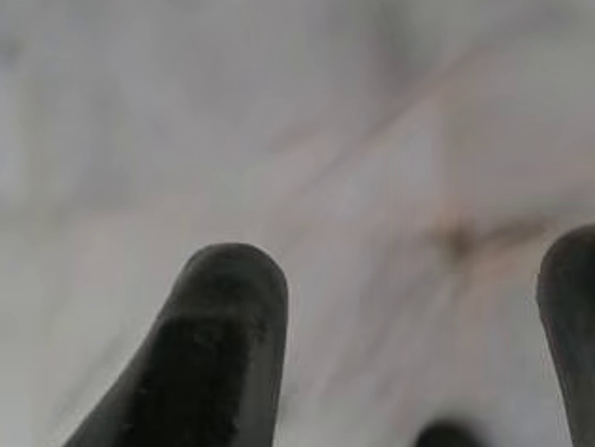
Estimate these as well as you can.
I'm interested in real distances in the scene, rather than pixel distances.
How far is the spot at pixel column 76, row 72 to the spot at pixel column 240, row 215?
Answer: About 239 millimetres
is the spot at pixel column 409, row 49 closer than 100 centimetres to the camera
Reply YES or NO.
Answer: YES
